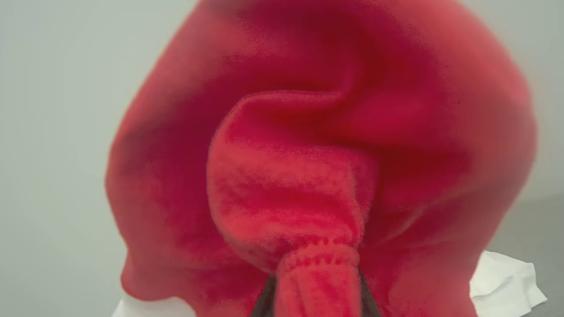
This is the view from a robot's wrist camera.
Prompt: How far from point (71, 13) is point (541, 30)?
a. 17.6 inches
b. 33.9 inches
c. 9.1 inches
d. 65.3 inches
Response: b

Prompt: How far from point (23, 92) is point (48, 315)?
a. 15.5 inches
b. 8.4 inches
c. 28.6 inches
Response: a

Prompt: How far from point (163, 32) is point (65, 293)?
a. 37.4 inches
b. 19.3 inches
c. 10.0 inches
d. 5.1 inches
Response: b

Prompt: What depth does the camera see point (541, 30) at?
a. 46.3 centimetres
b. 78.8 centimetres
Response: b

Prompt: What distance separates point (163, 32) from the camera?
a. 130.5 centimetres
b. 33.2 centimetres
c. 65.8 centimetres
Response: c

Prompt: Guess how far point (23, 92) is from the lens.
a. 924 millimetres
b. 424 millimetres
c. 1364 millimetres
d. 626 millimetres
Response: d

